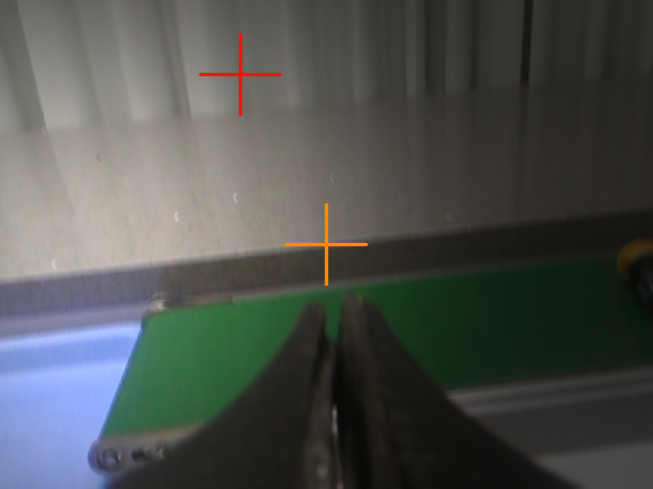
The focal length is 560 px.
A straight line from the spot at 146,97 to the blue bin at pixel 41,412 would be 0.757 metres long.
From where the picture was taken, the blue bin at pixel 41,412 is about 0.512 metres away.
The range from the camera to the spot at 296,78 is 1.121 metres.
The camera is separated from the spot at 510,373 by 0.397 metres.
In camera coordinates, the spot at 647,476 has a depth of 0.396 metres.
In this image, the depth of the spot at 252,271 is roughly 0.557 metres.
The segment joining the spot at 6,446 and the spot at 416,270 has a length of 0.386 metres.
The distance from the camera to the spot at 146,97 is 1.120 metres.
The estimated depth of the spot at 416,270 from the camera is 0.567 metres.
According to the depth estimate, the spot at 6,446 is 0.479 metres from the camera.
